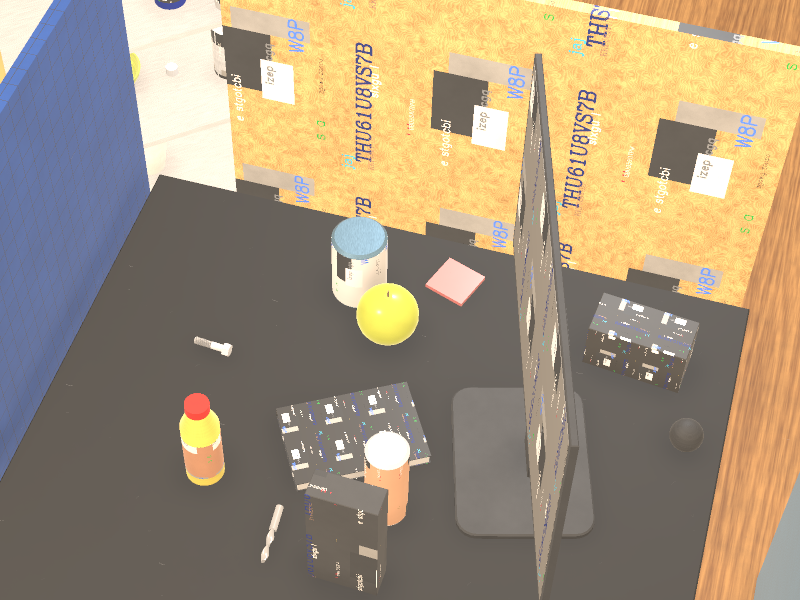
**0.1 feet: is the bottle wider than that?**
yes

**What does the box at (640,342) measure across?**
roughly 0.4 feet

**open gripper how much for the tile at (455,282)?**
roughly 0.2 feet

